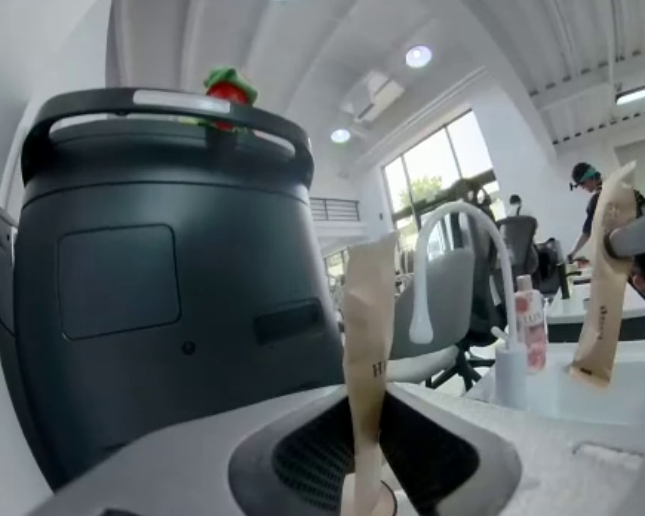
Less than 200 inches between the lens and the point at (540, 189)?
yes
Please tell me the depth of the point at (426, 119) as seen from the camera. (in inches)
The point at (426, 119) sits about 182.8 inches away.
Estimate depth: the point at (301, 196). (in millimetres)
Depth: 439 millimetres.
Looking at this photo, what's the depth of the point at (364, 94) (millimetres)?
The depth is 4485 millimetres.
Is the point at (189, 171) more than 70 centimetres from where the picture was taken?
no
